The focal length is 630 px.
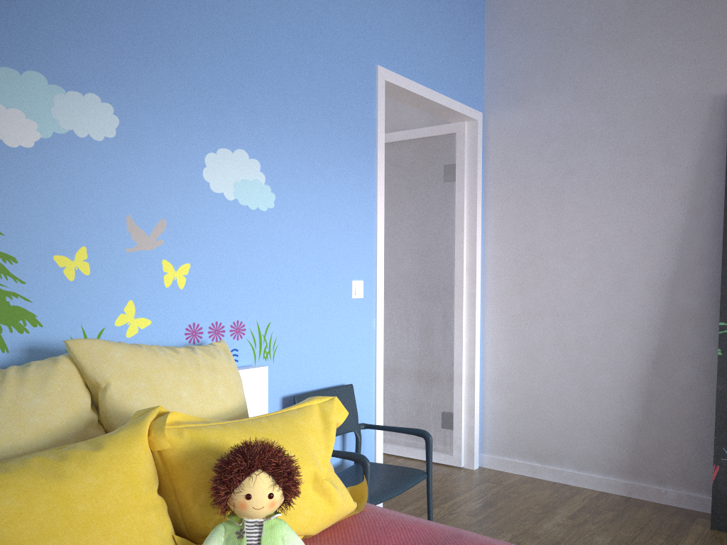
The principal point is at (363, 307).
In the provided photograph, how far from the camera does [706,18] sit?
3.02 m

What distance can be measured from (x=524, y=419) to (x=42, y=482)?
116 inches

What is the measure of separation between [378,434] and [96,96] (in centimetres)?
188

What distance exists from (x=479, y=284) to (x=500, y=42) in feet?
4.68

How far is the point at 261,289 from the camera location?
2.40m

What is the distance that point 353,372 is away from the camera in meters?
2.85

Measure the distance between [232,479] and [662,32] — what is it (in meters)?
3.08

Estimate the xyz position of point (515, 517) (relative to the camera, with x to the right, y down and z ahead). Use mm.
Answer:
(723, 1005, 2998)

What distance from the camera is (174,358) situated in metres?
1.76

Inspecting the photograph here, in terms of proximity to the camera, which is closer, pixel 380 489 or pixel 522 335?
pixel 380 489

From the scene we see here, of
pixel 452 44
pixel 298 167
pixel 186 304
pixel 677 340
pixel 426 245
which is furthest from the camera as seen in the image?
pixel 426 245

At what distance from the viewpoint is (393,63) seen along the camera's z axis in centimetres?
303

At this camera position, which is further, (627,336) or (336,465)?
(627,336)

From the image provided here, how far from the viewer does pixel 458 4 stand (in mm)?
3491

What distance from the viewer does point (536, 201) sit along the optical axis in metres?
3.57

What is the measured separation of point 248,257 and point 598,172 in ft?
6.69

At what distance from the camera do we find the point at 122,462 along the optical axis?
1274 mm

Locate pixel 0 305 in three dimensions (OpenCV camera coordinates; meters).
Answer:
(-0.96, 0.00, 1.67)

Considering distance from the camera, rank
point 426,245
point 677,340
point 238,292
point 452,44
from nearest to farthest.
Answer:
point 238,292, point 677,340, point 452,44, point 426,245

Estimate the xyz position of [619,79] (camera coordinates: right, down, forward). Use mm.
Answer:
(1334, -1189, 3277)

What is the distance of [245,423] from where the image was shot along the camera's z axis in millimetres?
1587

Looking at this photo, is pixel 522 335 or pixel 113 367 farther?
pixel 522 335

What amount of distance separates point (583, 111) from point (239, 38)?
1.98m
